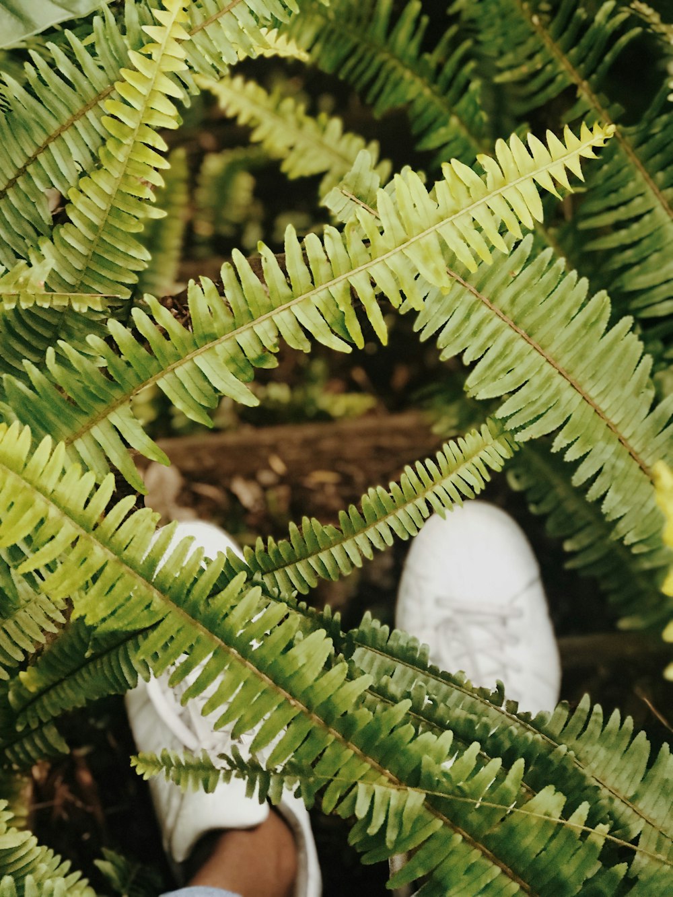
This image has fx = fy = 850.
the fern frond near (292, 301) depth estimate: 39.6 cm
